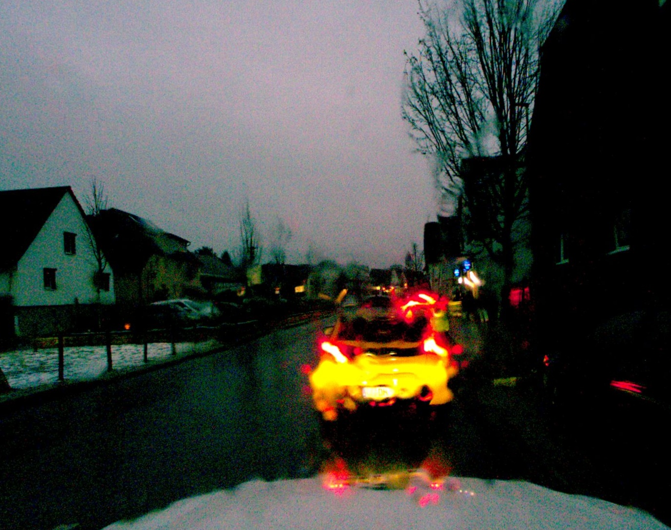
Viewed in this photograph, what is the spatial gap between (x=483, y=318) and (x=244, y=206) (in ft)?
43.5

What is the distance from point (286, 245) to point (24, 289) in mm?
15122

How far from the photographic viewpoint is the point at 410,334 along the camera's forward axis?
5.78m

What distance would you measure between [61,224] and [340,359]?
104ft

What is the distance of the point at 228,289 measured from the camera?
76.5 meters

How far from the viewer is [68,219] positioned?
107ft

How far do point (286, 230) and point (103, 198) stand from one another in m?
12.8

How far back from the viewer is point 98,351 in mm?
15741

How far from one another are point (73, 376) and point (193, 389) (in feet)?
12.1

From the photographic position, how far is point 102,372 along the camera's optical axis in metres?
10.7

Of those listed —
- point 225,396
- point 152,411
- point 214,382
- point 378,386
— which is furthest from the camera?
point 214,382

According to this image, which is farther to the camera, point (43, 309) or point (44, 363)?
point (43, 309)

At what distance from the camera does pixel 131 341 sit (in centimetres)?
1735

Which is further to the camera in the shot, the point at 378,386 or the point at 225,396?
the point at 225,396

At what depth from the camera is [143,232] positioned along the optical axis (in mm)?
52299

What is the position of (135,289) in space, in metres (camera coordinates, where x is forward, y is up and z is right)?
(44.63, -2.29, -18.06)

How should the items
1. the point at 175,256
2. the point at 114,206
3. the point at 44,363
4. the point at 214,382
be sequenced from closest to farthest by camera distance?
the point at 214,382 < the point at 44,363 < the point at 114,206 < the point at 175,256

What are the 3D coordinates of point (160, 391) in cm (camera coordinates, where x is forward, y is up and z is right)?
(832, -218, -301)

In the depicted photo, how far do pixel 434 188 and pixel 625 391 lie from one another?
23.5 ft

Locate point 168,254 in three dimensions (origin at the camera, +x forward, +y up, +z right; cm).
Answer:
(5066, 98, -1716)

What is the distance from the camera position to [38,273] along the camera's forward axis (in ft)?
97.7

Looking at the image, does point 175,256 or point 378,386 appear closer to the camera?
point 378,386

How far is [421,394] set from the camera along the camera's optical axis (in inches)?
218
